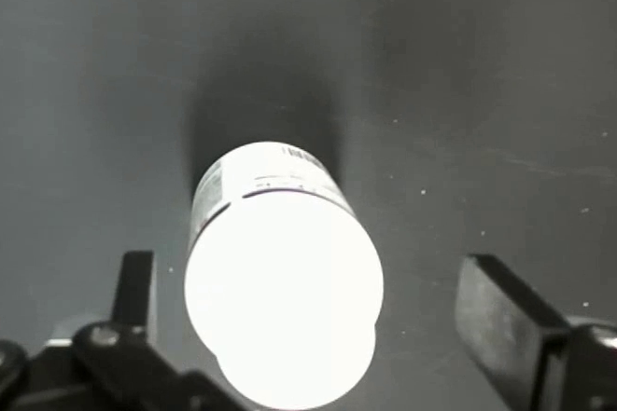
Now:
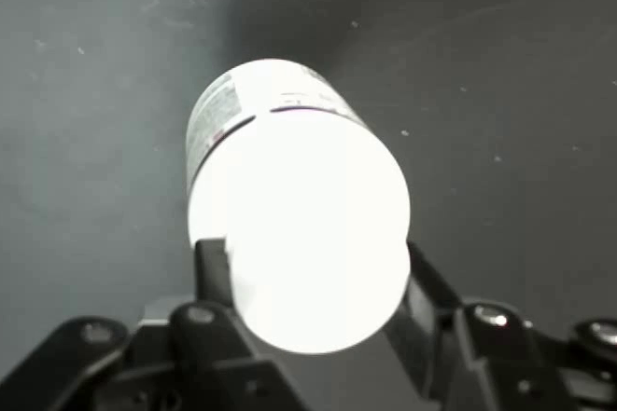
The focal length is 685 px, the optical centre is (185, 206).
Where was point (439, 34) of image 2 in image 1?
out of view
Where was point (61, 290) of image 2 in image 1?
out of view
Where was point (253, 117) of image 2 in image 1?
moved
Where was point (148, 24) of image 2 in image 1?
hidden
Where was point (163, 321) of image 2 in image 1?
on the gripper
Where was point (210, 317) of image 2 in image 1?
on the gripper
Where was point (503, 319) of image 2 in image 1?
on the gripper
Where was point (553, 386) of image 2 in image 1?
on the gripper
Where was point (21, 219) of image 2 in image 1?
out of view
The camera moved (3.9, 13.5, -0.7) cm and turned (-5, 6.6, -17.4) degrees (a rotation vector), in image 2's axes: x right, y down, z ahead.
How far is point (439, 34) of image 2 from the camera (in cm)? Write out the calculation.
In image 1: out of view, so can't triangulate
Depth by eye ≈ 30.0 cm
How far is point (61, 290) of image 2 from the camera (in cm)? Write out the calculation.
In image 1: out of view, so can't triangulate
Depth by eye ≈ 35.9 cm
